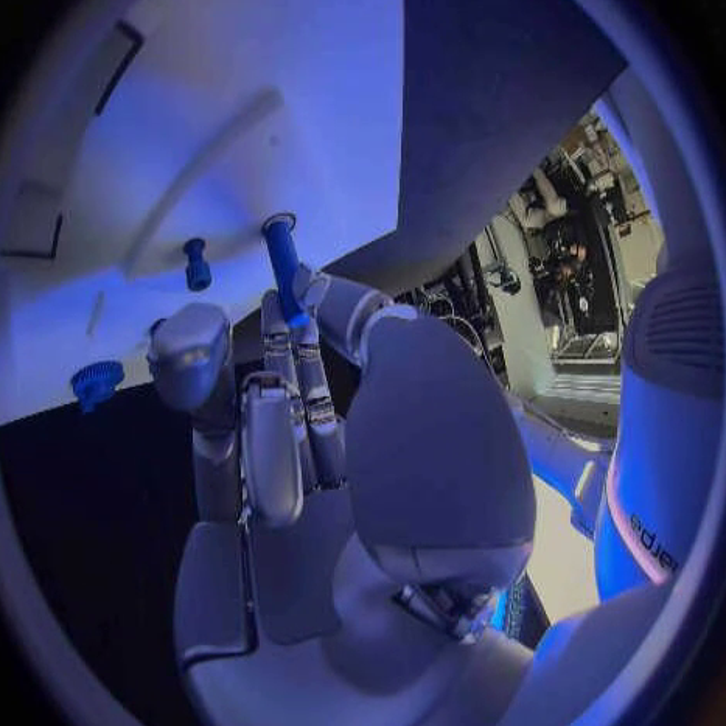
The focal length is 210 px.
Measured in 3D, the distance from the point at [345, 128] to the point at [454, 279] is 58 cm.
Of the point at [345, 128] and the point at [471, 260], the one nearer the lens is the point at [345, 128].
Relative to the camera, the point at [252, 268] sits at a depth of 14 cm.
A straight line from the point at [383, 269] to the point at [252, 268] would be 22 cm long.
Measured from the camera, the farther of the point at [383, 269] and the point at [182, 249] is the point at [383, 269].
The actual distance between the point at [471, 260] and the point at [440, 247] is close to 28 cm.
The scene depth at the point at [454, 279] is 58 cm.
By my estimate, the point at [440, 247] is 33 cm from the camera.
